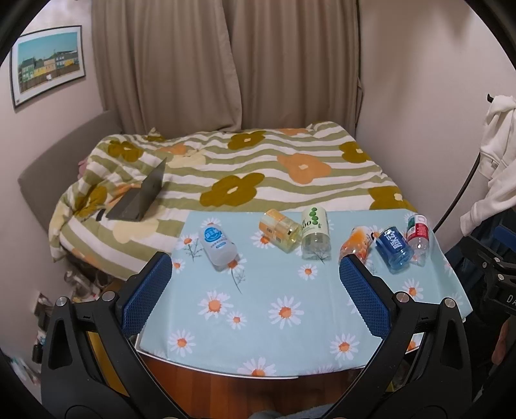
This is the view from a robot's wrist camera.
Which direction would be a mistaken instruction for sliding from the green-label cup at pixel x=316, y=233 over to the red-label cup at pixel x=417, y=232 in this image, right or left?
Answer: left
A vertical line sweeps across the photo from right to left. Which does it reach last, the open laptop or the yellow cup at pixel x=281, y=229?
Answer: the open laptop
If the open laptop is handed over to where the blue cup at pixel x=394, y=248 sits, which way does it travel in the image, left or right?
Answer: right
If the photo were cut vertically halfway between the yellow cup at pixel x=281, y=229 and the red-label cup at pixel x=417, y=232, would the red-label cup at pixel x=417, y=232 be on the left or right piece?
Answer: right
